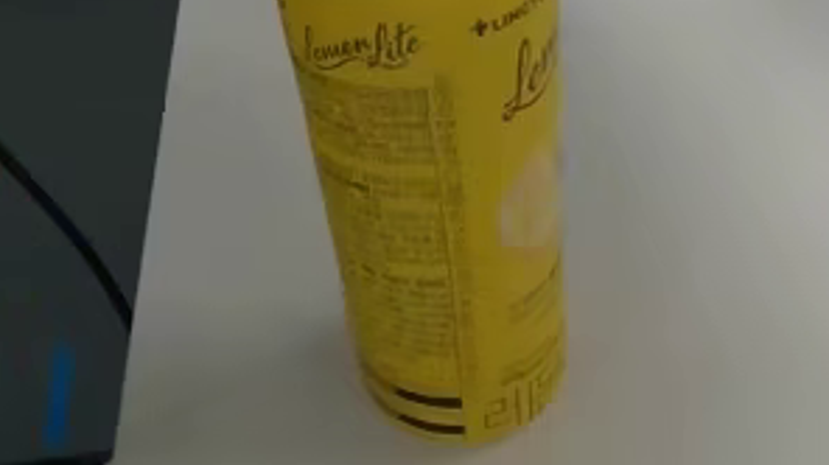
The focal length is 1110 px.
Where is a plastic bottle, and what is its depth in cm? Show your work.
Position in the image: (427, 77)
Opposite edges: (291, 59), (555, 52)
Size in pixels = sqrt((555 - 291)^2 + (59 - 52)^2) = 264 px
Actual size ≈ 5.7 cm
Depth = focal length * actual size / size in pixels = 1110 * 5.7 / 264 = 24.0 cm
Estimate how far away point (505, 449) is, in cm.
31.9
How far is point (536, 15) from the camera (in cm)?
23.1
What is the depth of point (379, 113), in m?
0.235
